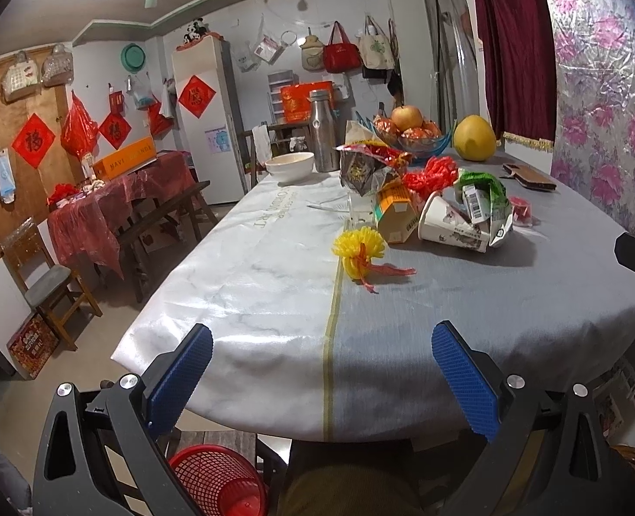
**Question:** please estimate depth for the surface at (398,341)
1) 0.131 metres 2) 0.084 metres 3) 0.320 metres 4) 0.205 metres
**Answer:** 4

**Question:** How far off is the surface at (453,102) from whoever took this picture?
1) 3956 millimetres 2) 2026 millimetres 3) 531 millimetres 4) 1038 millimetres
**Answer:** 2

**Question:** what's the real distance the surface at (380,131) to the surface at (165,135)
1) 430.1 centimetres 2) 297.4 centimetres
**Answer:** 2

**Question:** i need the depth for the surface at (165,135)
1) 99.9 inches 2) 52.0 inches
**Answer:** 1

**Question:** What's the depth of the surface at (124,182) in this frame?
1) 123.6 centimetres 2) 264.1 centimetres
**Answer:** 1

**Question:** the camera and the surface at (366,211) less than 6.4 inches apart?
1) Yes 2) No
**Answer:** 2

